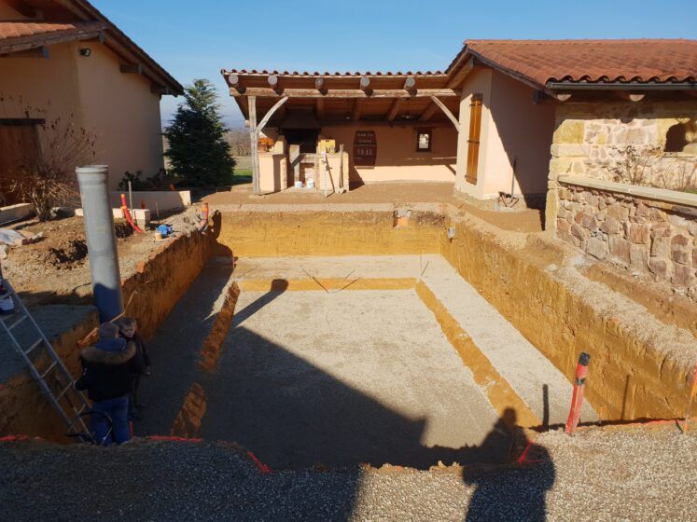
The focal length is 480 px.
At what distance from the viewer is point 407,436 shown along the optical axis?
6.20 metres

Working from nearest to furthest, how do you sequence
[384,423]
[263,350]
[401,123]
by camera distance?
[384,423]
[263,350]
[401,123]

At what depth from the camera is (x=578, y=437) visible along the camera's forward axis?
4166 millimetres

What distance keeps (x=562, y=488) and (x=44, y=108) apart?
1334cm

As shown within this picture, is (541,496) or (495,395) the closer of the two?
(541,496)

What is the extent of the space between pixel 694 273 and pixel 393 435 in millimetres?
4126

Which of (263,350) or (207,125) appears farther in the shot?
(207,125)

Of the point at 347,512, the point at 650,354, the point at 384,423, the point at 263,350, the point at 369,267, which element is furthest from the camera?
the point at 369,267

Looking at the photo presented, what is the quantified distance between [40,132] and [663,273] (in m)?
13.0

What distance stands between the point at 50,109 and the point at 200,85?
35.4 feet

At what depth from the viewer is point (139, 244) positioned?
954cm

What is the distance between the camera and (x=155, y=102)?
18756 millimetres

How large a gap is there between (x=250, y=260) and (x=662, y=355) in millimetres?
10421

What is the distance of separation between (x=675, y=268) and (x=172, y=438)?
5.98 metres

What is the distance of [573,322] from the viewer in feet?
22.5

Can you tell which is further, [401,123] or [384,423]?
[401,123]

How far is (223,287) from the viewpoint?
35.7 ft

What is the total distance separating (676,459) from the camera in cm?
377

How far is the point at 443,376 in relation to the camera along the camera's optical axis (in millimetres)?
7576

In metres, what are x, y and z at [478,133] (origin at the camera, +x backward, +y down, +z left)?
(-13.29, -3.57, -3.63)

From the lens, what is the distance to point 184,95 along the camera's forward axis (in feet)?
69.6

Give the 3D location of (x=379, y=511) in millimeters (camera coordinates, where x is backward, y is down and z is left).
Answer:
(-3266, 1723, -212)

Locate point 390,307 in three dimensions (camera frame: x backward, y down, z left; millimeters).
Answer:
(-10510, 1021, -930)
